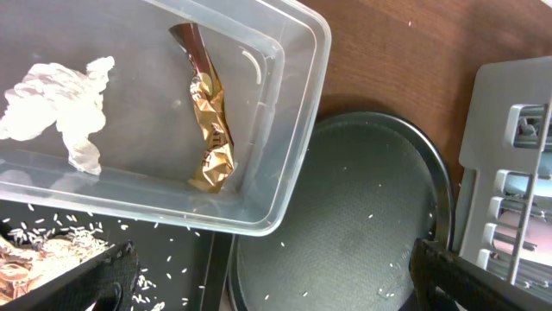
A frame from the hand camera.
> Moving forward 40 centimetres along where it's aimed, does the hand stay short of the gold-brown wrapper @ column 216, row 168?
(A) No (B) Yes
A
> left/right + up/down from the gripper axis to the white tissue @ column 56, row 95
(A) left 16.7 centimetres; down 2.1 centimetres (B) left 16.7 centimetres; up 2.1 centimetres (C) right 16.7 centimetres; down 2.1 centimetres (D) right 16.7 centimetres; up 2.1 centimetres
B
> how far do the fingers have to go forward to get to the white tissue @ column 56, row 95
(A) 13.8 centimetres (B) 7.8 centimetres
A
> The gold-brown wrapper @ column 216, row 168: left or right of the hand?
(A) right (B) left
B
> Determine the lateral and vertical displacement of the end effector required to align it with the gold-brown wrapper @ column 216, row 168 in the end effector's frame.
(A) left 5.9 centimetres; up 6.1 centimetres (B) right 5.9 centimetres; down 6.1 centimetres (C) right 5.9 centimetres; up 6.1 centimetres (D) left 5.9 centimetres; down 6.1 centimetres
D
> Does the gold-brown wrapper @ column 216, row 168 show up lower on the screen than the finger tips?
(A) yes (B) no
B
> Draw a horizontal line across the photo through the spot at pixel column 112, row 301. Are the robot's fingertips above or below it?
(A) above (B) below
A
